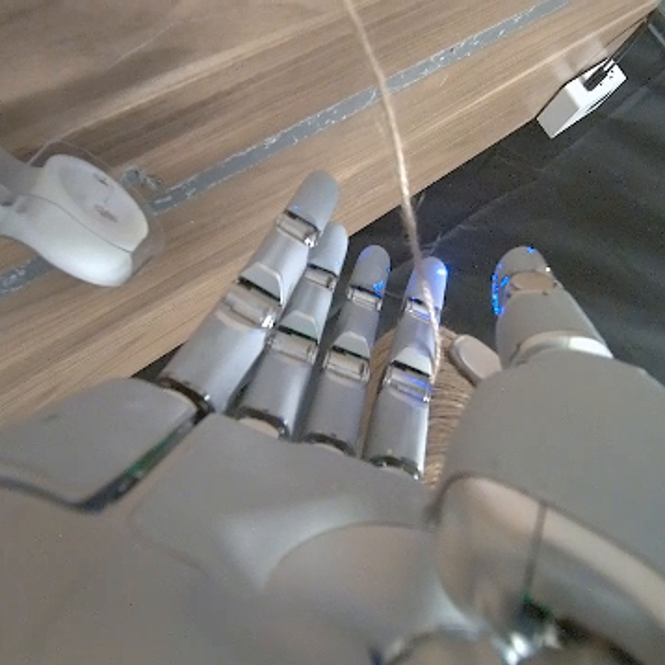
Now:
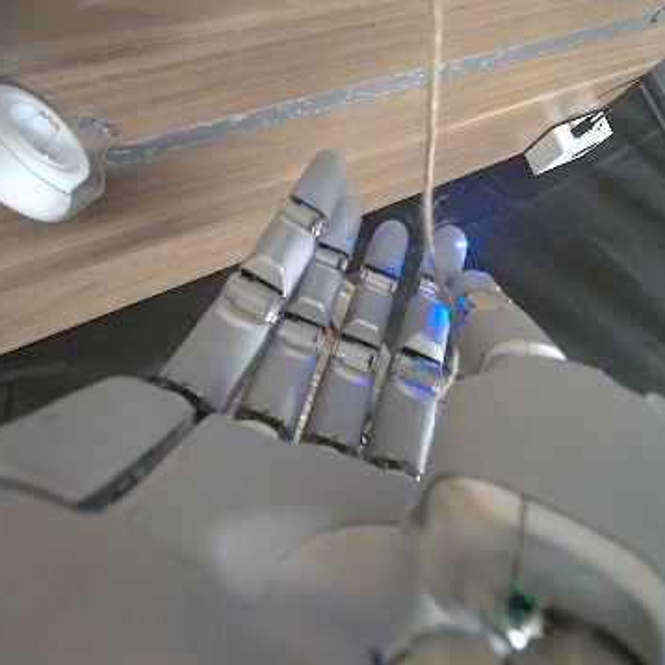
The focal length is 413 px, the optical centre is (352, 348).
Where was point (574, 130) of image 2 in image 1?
[587, 84]
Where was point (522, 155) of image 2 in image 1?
[535, 119]
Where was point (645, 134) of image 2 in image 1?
[659, 72]
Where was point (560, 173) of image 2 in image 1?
[576, 131]
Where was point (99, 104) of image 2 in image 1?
[142, 156]
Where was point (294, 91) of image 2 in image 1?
[322, 102]
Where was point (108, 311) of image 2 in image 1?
[155, 358]
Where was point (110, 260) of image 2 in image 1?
[155, 309]
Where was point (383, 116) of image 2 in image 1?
[405, 108]
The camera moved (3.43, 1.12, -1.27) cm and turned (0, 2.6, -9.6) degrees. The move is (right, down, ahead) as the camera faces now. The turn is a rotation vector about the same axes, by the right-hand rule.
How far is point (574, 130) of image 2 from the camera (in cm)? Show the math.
Same point in image 1: (587, 84)
Lens distortion: small, but non-square pixels can throw off triangulation
Estimated depth ≈ 71.6 cm
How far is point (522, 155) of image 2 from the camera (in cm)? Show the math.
Same point in image 1: (535, 119)
Lens distortion: small, but non-square pixels can throw off triangulation
Estimated depth ≈ 77.1 cm
